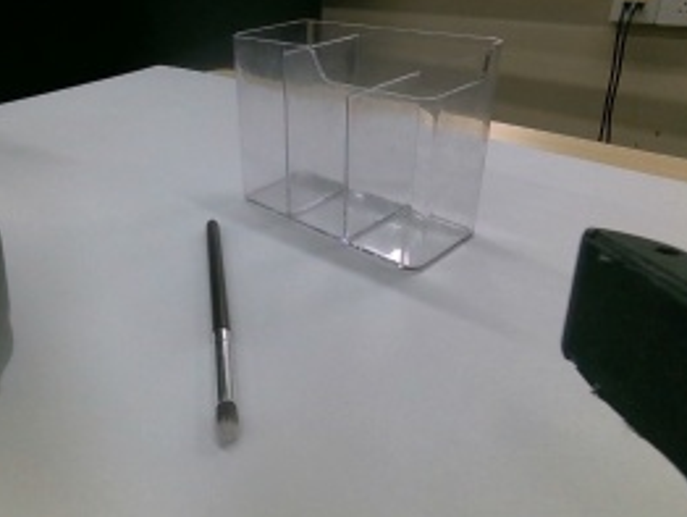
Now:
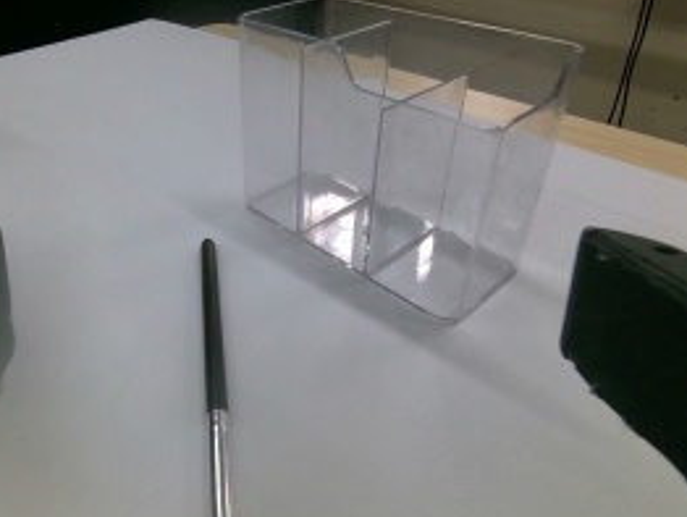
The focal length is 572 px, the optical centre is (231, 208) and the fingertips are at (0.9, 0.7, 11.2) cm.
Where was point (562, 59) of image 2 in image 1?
[485, 49]
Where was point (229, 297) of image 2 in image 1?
[231, 260]
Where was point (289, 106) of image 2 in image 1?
[277, 112]
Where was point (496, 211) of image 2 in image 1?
[448, 182]
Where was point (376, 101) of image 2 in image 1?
[342, 94]
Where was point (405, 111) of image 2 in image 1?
[365, 99]
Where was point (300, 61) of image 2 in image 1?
[281, 66]
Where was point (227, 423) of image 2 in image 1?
[231, 340]
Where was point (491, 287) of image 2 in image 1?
[450, 245]
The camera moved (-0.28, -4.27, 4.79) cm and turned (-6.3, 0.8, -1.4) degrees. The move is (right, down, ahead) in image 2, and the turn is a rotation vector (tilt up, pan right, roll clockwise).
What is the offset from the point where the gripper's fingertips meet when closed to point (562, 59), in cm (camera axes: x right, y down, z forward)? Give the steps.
In image 1: (485, 49)
Lens distortion: small
Corrected for the turn = (485, 49) rotated by (6.3, -0.8, 1.4) degrees = (489, -13)
Parallax in x = 489 − 562 = -73 px
Pixels from centre = 489 − 231 = 258 px
Depth = (focal length × move right − pixels from centre × move ahead) ÷ parallax = (572 × (-0.28) − 258 × 4.79) ÷ (-73) = (-160.16 − 1235.82) ÷ (-73) = -1395.98 ÷ (-73) = 19.1 cm
Right of the camera = (x − centre x) × depth ÷ focal length = (562 − 231) × 19.1 ÷ 572 = 11.1 cm
Down from the camera = (y − centre y) × depth ÷ focal length = (59 − 208) × 19.1 ÷ 572 = -5.0 cm
From the fingertips = (right, down, depth) − fingertips = (11.1, -5.0, 19.1) − (0.9, 0.7, 11.2) = (10.2, -5.7, 7.9) cm
If I closed now, would that point be between the fingertips? no
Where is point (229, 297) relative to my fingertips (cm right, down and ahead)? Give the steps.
In image 1: (231, 260)
Lens distortion: small
Corrected for the turn = (231, 260) rotated by (6.3, -0.8, 1.4) degrees = (223, 197)
Parallax in y = 197 − 297 = -100 px
Pixels from centre = 197 − 208 = -11 px
Depth = (focal length × move down − pixels from centre × move ahead) ÷ parallax = (572 × (-4.27) − (-11) × 4.79) ÷ (-100) = (-2442.44 − (-52.69)) ÷ (-100) = -2389.75 ÷ (-100) = 23.9 cm
Right of the camera = (x − centre x) × depth ÷ focal length = (229 − 231) × 23.9 ÷ 572 = -0.1 cm
Down from the camera = (y − centre y) × depth ÷ focal length = (297 − 208) × 23.9 ÷ 572 = 3.7 cm
From the fingertips = (right, down, depth) − fingertips = (-0.1, 3.7, 23.9) − (0.9, 0.7, 11.2) = (-1.0, 3.0, 12.7) cm
If I closed now, would that point be between the fingertips? no
